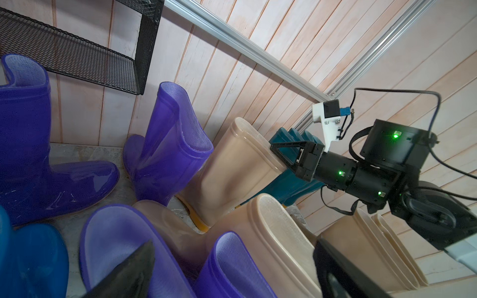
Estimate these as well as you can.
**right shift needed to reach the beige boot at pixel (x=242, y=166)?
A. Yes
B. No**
A

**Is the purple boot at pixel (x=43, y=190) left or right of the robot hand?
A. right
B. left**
B

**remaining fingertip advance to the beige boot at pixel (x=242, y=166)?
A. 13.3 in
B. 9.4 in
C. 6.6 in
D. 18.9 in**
B

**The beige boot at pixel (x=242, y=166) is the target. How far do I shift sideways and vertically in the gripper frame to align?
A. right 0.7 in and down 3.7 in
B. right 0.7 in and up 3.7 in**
A

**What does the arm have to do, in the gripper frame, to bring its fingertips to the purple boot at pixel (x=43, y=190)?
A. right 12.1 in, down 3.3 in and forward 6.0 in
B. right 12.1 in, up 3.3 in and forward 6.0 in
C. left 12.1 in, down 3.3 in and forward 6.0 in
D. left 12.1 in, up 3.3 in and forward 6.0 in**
C

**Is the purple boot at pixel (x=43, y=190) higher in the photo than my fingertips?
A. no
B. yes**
B

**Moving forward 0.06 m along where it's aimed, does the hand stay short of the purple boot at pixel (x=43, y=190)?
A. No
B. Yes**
B

